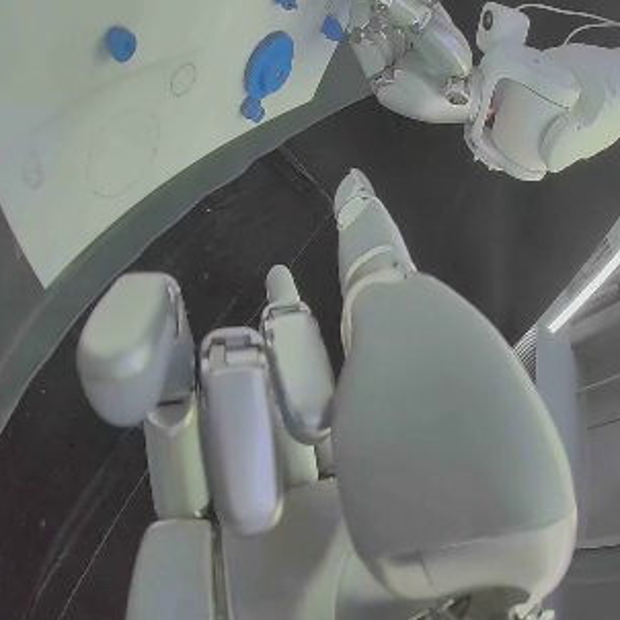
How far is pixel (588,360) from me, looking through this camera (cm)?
Roughly 197.2 centimeters from the viewpoint.

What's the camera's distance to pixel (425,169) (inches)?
Approximately 34.9 inches.

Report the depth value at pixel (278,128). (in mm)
It's about 376 millimeters away.

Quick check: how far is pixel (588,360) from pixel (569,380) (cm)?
Straight line: 60.1 centimeters.

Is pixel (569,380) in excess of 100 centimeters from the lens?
yes

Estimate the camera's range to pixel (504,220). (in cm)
Close to 87.6 centimeters.

